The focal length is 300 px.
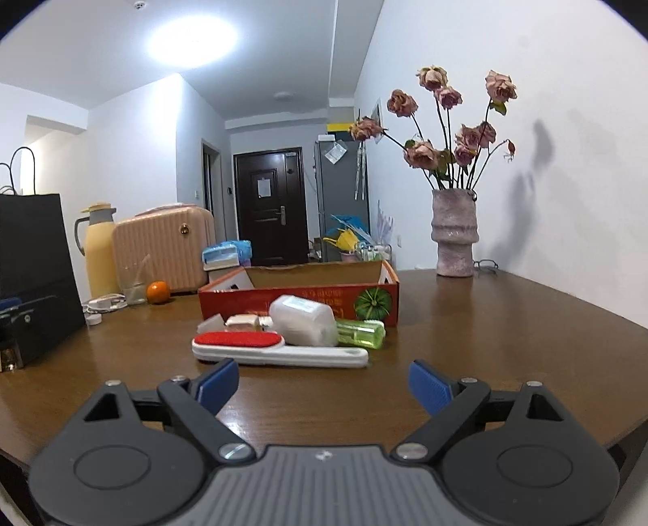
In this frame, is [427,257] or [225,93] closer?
[427,257]

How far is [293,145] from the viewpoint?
14.929ft

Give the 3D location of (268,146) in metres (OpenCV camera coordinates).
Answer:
(-0.957, -2.425, 4.536)

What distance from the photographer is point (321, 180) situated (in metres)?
3.12

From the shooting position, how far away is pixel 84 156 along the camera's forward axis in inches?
95.17

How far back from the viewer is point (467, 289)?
25.00 inches

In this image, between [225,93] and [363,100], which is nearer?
[363,100]

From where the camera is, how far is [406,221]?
1.88 meters

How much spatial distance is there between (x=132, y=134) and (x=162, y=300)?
2967 millimetres

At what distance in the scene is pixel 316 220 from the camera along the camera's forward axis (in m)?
4.87

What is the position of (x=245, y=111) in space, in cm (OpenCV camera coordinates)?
(-123.5, -278.3, 392.4)

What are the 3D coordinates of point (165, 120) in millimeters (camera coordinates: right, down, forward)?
(-1662, -1781, 2433)

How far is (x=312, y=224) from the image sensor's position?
16.025ft

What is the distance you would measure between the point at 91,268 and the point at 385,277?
2.749 feet

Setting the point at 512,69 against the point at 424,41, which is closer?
the point at 512,69

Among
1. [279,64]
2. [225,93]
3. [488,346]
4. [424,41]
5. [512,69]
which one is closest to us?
[488,346]

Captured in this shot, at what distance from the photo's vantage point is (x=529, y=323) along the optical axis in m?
0.41

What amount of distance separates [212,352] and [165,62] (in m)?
3.21

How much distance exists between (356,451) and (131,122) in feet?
12.08

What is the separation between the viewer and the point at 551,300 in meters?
0.50

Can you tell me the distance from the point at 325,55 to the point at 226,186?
259.1 centimetres

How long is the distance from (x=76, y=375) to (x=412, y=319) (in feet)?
1.78

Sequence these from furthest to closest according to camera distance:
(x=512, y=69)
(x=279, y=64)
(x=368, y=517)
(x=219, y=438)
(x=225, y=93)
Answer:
1. (x=225, y=93)
2. (x=279, y=64)
3. (x=512, y=69)
4. (x=219, y=438)
5. (x=368, y=517)
